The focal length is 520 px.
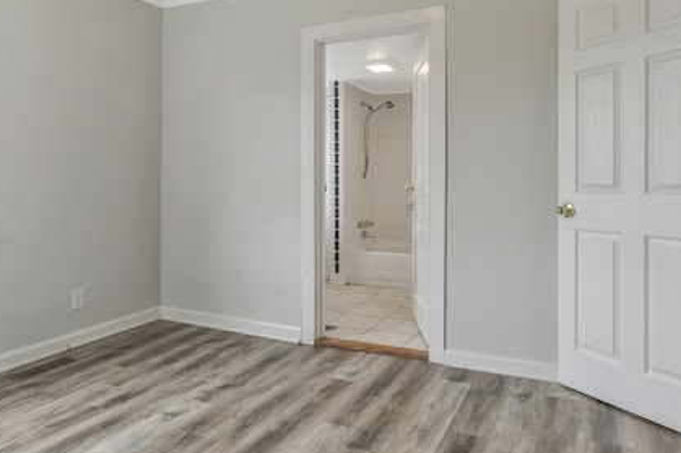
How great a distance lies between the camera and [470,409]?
2.51 m

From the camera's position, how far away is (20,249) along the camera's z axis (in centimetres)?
300

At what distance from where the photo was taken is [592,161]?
248 centimetres

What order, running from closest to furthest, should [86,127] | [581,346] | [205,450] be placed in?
[205,450]
[581,346]
[86,127]

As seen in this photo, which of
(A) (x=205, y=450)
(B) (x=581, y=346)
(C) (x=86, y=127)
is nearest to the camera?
(A) (x=205, y=450)

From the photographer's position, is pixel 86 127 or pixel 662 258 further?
pixel 86 127

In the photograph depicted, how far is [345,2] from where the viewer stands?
318cm

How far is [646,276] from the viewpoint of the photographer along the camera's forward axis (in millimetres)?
2323

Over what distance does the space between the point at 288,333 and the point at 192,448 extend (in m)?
1.42

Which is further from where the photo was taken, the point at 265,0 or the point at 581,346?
the point at 265,0

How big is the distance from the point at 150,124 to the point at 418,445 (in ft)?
9.39

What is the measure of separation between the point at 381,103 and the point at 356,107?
60 cm

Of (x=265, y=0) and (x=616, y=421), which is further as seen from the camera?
(x=265, y=0)

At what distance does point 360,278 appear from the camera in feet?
18.3

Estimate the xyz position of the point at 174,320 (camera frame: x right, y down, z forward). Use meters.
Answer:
(-1.23, 0.69, 3.95)

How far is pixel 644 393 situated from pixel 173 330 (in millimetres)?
2856

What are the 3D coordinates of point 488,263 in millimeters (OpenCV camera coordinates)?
(823, 202, 2936)

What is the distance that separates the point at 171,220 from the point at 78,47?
4.40ft

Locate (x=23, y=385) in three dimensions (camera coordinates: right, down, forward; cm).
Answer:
(-163, 81, 276)

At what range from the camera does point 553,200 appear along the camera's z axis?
275 cm

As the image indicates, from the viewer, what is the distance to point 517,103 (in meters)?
2.78

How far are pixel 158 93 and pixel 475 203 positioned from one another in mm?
2456

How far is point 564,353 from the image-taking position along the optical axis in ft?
8.95
